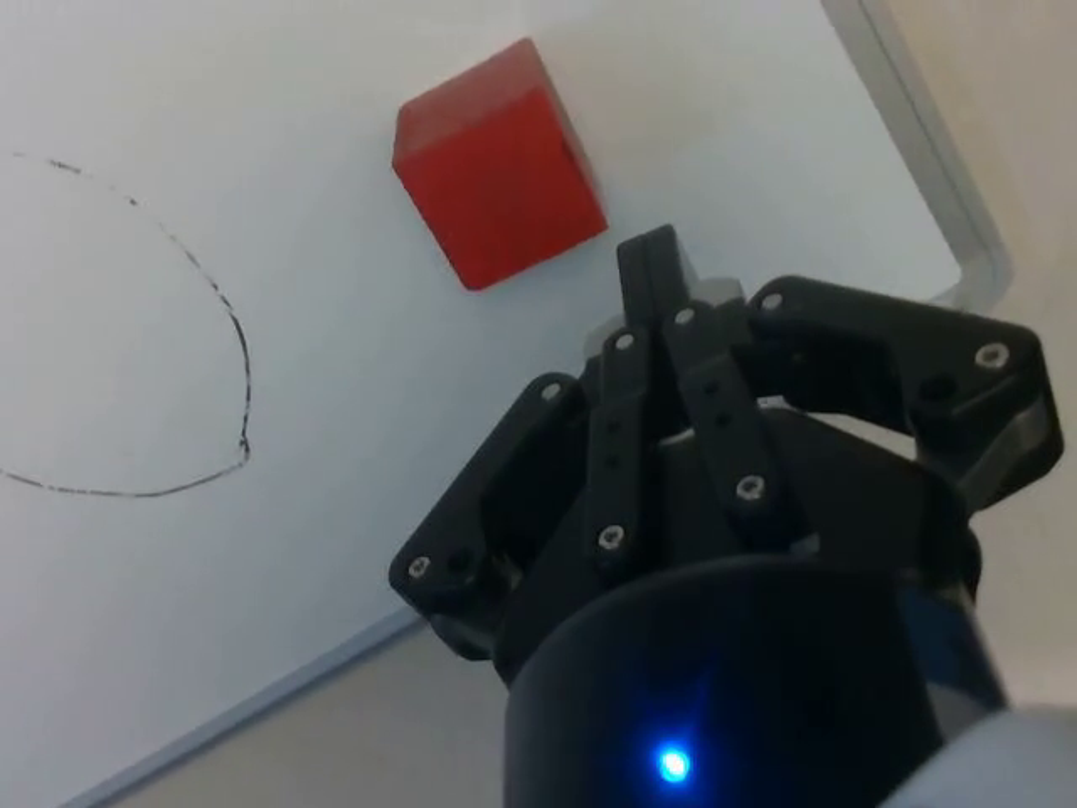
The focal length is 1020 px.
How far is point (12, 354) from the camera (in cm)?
38.4
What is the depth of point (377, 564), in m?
0.462
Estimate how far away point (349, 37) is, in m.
0.323
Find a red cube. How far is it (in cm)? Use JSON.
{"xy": [488, 155], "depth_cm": 29.1}
